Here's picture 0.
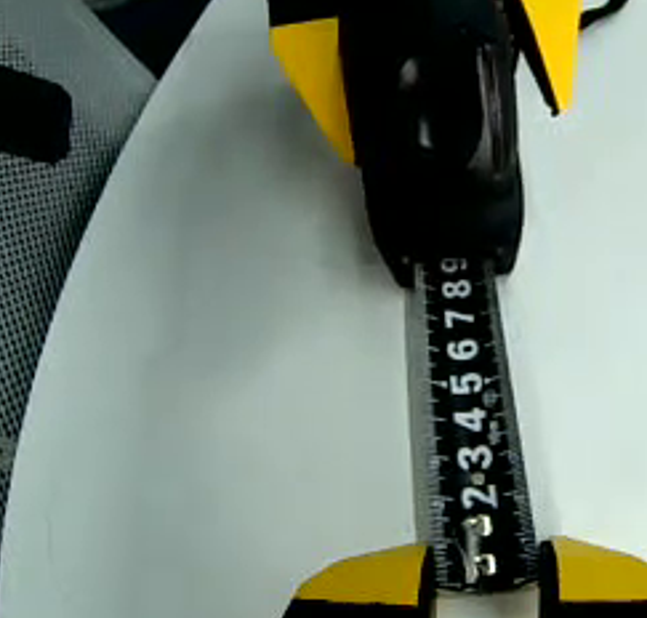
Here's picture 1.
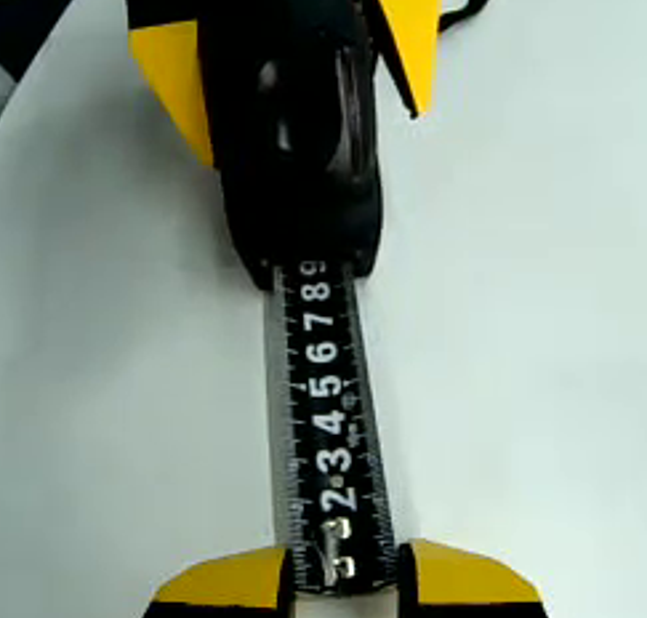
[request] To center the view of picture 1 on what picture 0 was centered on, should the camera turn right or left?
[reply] left
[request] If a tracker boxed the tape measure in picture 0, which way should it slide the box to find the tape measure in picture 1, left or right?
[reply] left
